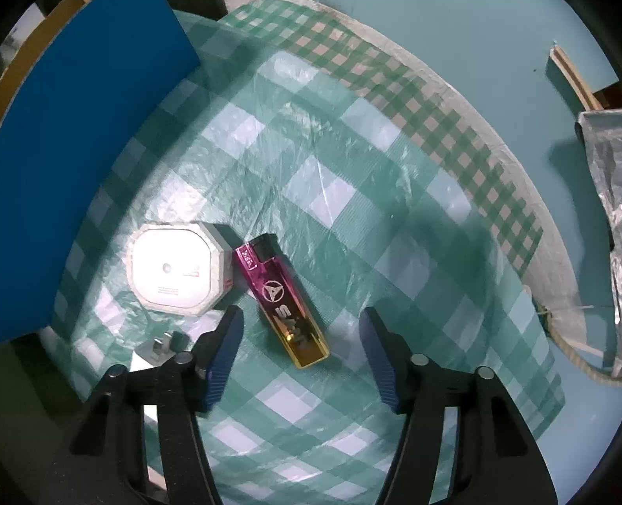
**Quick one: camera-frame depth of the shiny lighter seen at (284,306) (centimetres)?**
approximately 12.6 centimetres

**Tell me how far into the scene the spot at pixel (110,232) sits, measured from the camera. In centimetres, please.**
approximately 13.2 centimetres

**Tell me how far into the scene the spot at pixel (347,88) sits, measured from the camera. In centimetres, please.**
approximately 13.2 centimetres

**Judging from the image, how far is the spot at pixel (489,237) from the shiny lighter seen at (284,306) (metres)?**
approximately 0.145 metres

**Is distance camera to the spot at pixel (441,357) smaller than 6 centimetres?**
no

